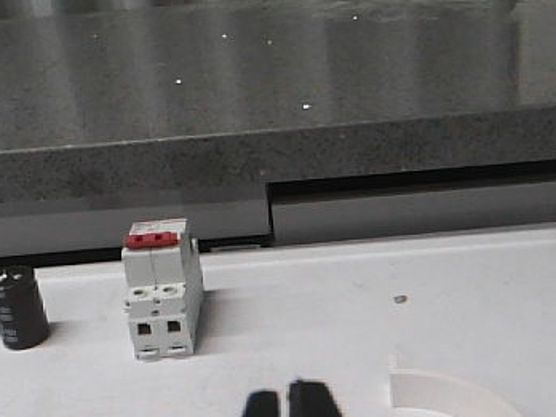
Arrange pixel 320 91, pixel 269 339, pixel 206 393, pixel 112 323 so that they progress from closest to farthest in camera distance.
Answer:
pixel 206 393 < pixel 269 339 < pixel 112 323 < pixel 320 91

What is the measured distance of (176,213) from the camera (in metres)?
0.582

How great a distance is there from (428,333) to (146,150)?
23.0 cm

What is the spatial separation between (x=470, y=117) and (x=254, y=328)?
0.205 m

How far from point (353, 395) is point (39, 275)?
0.924ft

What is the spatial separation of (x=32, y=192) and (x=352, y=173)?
227 millimetres

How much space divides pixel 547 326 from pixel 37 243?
0.369m

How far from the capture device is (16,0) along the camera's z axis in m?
1.104

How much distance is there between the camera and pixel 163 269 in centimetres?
46.5

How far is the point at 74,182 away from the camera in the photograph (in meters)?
0.559

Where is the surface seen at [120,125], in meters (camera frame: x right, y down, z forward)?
(-0.117, -0.061, 0.586)

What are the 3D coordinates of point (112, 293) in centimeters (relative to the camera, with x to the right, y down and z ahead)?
(-11.7, 6.0, 55.4)

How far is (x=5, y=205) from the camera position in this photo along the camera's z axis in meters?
0.583

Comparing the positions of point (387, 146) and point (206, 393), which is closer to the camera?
point (206, 393)

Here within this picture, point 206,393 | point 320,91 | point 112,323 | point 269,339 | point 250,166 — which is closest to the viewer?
point 206,393

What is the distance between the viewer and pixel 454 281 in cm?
52.2

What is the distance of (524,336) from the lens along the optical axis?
459 millimetres

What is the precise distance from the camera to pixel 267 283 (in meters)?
0.545

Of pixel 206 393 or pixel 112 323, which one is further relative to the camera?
pixel 112 323

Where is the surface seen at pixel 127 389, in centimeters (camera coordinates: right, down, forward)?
(-8.7, 10.4, 44.9)

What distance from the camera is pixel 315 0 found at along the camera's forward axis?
100.0 centimetres

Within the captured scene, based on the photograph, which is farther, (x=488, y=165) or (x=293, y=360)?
(x=488, y=165)

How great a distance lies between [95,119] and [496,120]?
0.296 metres
